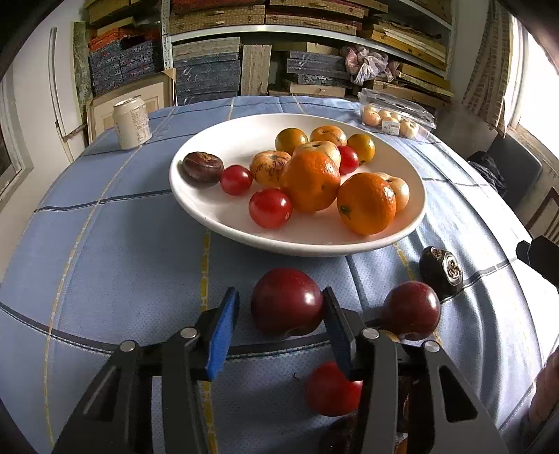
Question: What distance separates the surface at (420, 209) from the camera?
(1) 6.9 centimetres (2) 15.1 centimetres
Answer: 2

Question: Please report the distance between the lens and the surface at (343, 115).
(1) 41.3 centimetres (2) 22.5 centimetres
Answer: 1

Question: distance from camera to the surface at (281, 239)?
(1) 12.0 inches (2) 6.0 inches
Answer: 2

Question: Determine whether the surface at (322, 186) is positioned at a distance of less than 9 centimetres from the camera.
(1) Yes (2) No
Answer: 2

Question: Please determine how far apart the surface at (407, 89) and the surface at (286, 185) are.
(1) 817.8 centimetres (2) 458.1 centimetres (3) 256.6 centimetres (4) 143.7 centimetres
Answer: 4

